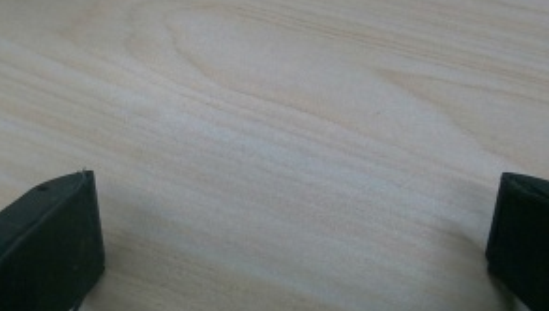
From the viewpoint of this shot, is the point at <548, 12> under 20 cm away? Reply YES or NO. YES.
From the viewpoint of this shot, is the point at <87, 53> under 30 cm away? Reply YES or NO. YES.
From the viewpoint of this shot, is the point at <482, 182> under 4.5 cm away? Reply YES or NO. NO.
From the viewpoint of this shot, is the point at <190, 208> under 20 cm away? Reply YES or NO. YES.
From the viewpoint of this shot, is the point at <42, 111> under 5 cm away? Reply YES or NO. NO.
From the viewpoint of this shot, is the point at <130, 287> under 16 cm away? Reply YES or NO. YES.
